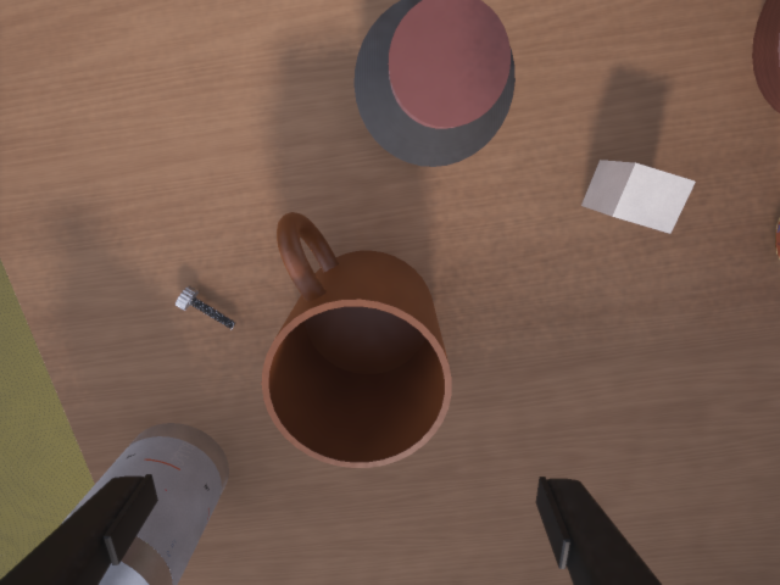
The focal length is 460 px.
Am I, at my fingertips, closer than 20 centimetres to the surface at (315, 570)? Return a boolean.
False

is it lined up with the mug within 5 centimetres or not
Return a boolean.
False

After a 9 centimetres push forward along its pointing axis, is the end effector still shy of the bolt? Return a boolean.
True

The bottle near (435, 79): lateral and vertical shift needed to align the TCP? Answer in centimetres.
Right: 1.9 centimetres, then up: 7.5 centimetres

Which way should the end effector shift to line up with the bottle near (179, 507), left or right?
Left

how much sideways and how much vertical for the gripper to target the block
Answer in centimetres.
Right: 12.6 centimetres, then up: 3.1 centimetres

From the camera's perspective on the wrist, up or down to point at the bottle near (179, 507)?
Down

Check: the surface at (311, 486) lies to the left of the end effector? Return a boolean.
True

